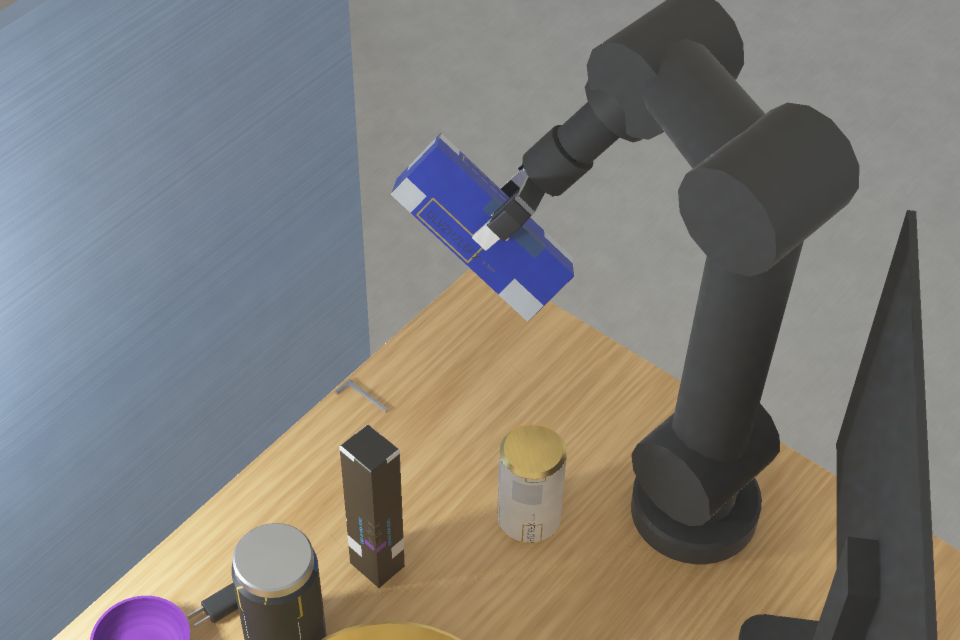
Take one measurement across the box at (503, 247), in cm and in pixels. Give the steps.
Real span: about 19.7 cm
Opposite edges: (413, 161), (554, 295)
Span in pixels = sqrt((554 - 413)^2 + (295 - 161)^2) = 195 px
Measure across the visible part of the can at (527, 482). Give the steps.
Real span: about 6.4 cm
Opposite edges: (498, 482), (563, 484)
Span in pixels = sqrt((563 - 498)^2 + (484 - 482)^2) = 65 px
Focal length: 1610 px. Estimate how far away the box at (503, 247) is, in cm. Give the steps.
Depth = focal length * real span / span in pixels = 1610 * 19.7 / 195 = 162.7 cm
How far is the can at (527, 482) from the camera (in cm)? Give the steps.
Depth = focal length * real span / span in pixels = 1610 * 6.4 / 65 = 158.5 cm
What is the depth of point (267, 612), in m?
1.460
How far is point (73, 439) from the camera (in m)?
1.793
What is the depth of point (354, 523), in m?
1.562
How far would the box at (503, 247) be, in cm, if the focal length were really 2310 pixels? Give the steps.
Depth = focal length * real span / span in pixels = 2310 * 19.7 / 195 = 233.4 cm
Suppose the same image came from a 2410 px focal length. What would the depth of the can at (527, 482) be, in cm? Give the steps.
Depth = focal length * real span / span in pixels = 2410 * 6.4 / 65 = 237.3 cm
